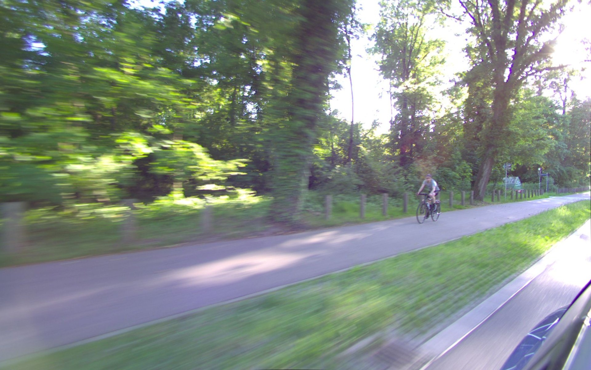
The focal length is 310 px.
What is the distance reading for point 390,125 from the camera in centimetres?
3106

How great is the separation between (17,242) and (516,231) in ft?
37.9

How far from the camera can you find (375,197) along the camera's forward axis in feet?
51.4

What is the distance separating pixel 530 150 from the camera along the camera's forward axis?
87.8 feet

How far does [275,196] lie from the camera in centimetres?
814

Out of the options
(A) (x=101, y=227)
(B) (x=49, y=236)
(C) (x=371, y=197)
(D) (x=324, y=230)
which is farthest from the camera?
(C) (x=371, y=197)

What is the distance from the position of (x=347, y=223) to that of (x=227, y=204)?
3.72 meters

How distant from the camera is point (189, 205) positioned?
8.36 metres

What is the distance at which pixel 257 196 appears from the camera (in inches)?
495

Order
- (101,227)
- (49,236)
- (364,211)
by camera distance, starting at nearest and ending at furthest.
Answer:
1. (49,236)
2. (101,227)
3. (364,211)

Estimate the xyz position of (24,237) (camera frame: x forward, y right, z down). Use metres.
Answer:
(5.50, -4.82, 0.96)

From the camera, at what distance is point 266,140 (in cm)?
961

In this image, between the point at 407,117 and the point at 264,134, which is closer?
the point at 264,134

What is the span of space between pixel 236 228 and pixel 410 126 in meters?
29.6

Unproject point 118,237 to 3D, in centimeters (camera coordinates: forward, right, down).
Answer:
(596, -338, 105)

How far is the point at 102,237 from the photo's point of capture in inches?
232

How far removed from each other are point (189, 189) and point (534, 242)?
10.3m

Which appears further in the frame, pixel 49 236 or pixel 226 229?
pixel 226 229

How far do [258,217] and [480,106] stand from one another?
2866 cm

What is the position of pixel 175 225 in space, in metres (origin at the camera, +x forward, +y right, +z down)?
(7.24, -2.75, 1.01)

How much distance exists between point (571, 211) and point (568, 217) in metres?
1.92

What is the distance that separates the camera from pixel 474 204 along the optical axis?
59.2 ft

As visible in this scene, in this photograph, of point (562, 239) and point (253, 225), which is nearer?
point (253, 225)
